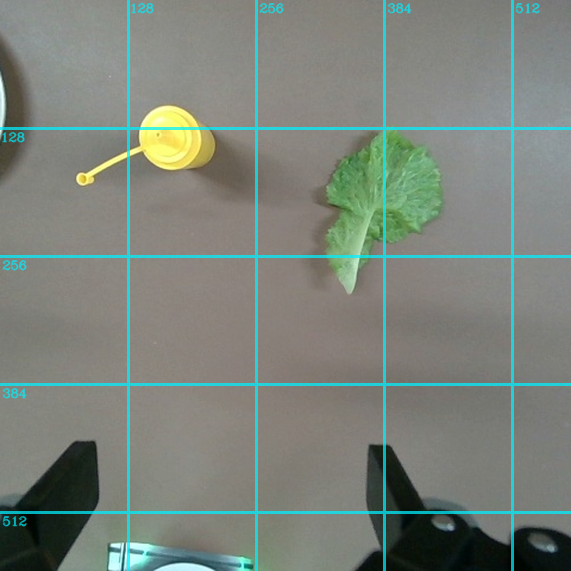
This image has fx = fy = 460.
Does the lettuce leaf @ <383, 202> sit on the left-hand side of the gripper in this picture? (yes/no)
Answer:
no
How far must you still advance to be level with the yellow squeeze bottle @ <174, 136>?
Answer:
19.9 centimeters
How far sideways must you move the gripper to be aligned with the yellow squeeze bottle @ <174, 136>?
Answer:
5.7 centimeters to the left
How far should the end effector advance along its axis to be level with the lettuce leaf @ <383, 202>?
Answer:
33.5 centimeters
